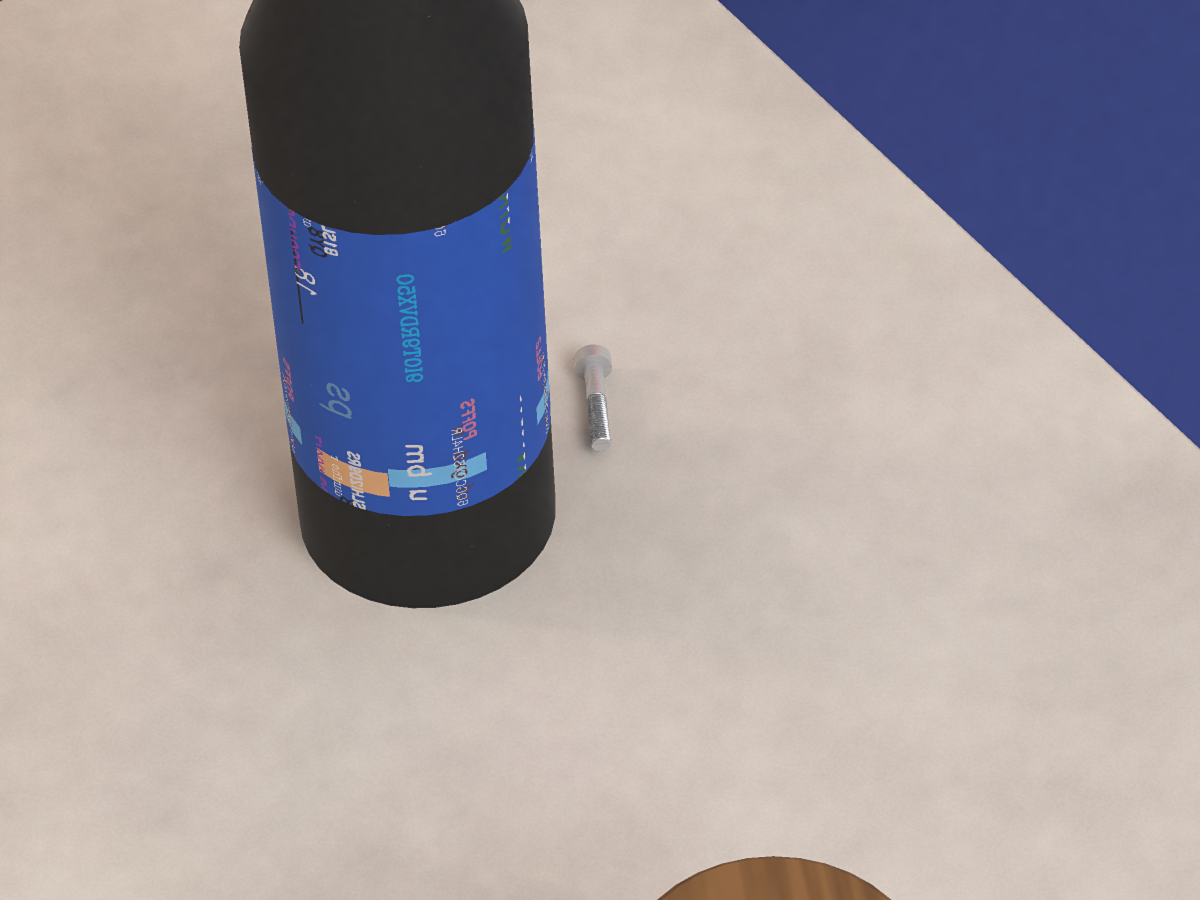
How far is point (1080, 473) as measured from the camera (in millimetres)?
1213

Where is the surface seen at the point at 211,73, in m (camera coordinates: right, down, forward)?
(-0.128, -0.124, 1.347)

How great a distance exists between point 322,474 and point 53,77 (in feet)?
0.824

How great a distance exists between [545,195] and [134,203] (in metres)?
0.131

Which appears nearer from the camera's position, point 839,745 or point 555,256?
point 839,745

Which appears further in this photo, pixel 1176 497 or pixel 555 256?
pixel 555 256

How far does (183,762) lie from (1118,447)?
0.965 feet

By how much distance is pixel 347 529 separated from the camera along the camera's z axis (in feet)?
3.834

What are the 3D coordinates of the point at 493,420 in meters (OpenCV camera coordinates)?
(-0.030, -0.008, 1.139)

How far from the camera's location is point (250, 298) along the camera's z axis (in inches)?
50.16

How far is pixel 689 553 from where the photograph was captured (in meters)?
1.196

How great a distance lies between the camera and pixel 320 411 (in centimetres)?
113.7

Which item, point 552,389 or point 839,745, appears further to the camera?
point 552,389

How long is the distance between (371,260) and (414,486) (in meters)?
0.088

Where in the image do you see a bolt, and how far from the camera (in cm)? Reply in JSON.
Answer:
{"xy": [594, 374], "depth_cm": 123.5}

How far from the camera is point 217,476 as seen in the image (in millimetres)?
1223

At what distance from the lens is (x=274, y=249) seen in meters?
1.106

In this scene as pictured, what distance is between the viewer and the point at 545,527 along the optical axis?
119.5cm
